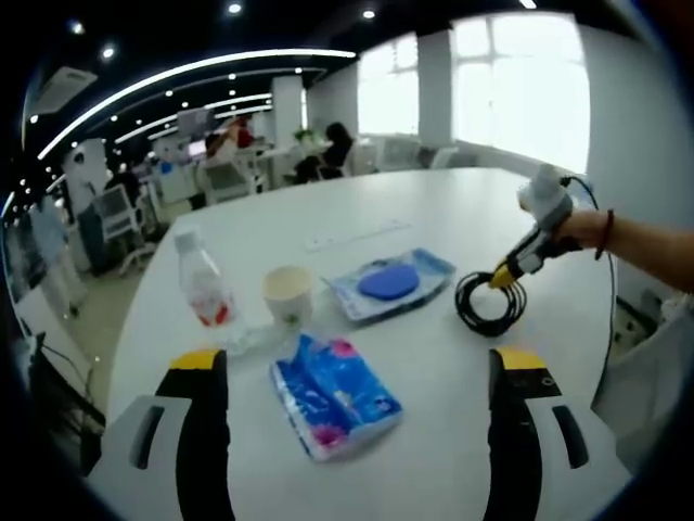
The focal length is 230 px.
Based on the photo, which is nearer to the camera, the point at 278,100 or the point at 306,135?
the point at 306,135

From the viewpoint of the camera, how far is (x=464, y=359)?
0.245m

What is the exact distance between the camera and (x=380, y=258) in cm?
45.6

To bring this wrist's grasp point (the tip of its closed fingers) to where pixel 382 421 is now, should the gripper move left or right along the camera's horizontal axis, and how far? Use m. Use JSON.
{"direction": "right", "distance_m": 0.026}

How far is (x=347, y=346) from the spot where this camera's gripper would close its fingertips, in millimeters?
162

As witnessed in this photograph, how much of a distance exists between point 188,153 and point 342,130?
6.626ft

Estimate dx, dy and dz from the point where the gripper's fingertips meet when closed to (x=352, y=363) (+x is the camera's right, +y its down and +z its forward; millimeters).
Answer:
(-1, 74, 119)

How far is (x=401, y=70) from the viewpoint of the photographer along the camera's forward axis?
8.891 ft

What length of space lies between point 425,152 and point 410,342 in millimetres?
2620

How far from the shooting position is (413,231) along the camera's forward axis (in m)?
0.560

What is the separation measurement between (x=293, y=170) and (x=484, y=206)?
2.682m

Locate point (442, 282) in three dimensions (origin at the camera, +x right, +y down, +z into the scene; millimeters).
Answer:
(152, 50, 383)

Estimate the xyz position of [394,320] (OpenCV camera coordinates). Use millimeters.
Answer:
(53, 94, 313)

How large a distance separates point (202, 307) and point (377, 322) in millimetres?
227

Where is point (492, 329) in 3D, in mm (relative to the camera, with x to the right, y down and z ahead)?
(189, 104, 267)

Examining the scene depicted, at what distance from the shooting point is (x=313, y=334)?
297mm

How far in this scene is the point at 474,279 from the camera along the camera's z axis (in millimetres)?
321

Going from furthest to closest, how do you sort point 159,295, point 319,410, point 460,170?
point 460,170 → point 159,295 → point 319,410

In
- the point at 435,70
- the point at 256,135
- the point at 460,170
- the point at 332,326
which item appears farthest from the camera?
the point at 256,135

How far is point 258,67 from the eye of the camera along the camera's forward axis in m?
3.318

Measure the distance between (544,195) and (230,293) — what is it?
40.3 centimetres

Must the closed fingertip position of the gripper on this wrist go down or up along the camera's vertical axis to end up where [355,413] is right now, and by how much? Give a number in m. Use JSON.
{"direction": "down", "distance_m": 0.095}

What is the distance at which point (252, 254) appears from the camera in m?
0.482

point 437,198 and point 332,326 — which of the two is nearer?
point 332,326

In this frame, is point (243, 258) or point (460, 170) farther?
point (460, 170)

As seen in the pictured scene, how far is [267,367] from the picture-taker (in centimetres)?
24.5

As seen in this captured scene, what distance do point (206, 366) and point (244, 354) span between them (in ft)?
0.737
